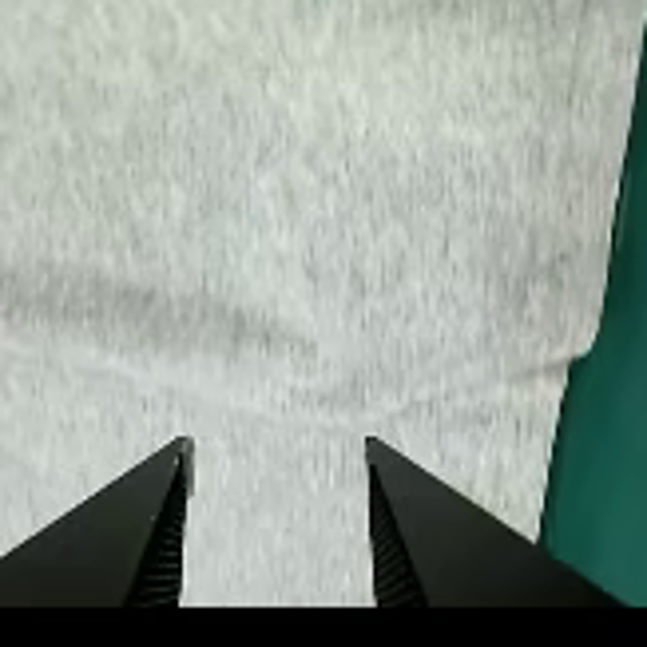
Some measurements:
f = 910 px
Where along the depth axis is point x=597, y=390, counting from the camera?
About 26.0cm
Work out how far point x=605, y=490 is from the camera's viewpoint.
About 26.8cm
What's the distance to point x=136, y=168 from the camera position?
About 26.1cm
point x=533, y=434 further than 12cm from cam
Yep
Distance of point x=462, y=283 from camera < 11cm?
Nope
